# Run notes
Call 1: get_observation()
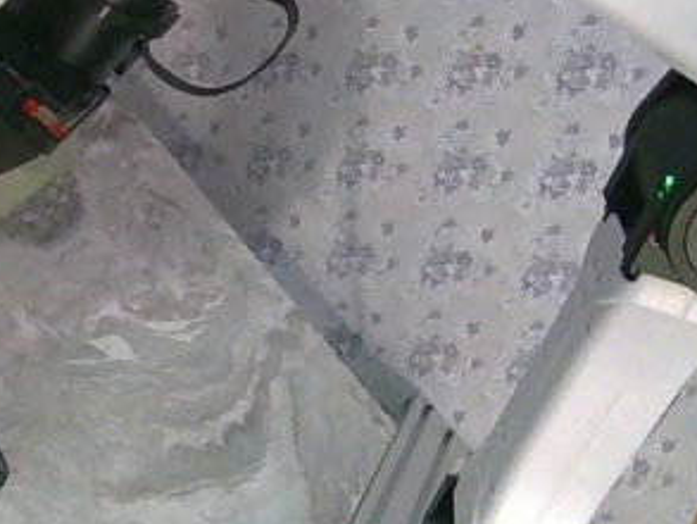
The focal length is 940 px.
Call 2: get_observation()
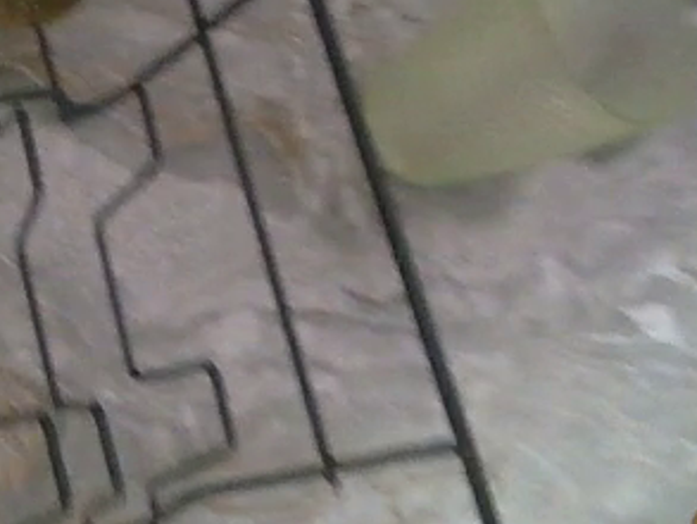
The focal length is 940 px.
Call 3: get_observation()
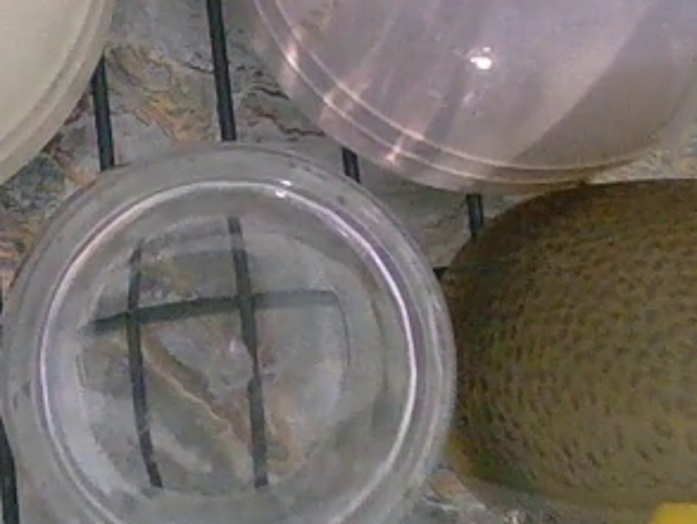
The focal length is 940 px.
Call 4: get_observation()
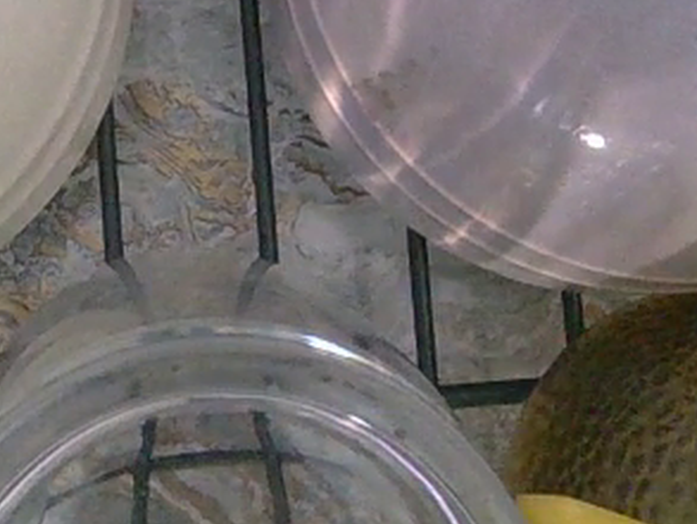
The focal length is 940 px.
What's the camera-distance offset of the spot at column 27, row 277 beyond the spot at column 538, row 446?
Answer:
The gap is 23 mm.
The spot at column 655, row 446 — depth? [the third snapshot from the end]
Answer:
Roughly 469 mm from the viewpoint.
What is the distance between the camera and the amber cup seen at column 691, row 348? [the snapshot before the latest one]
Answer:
Close to 130 mm.
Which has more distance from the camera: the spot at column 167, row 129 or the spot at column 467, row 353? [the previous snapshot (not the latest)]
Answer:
The spot at column 167, row 129 is deeper.
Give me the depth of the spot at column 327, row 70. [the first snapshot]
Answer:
Looks like 823 mm.
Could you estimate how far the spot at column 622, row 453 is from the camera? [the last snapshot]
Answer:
131 mm from the camera.
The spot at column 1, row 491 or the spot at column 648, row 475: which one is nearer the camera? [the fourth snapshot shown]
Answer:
Closer: the spot at column 1, row 491
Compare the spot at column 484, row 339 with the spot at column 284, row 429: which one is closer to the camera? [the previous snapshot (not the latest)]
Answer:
The spot at column 284, row 429 is closest.
